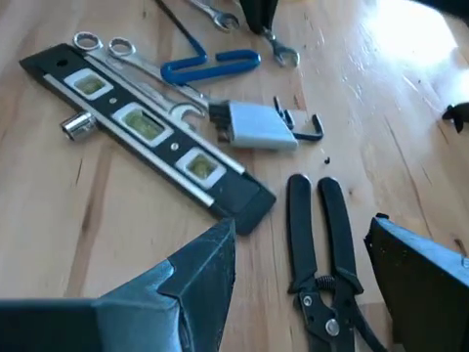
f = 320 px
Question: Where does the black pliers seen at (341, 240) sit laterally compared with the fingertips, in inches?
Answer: 1.4 inches right, approximately.

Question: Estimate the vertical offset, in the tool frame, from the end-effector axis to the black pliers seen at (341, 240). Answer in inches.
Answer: Move 2.6 inches down.

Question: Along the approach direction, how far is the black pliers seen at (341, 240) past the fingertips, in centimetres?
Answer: 10.1 centimetres more.

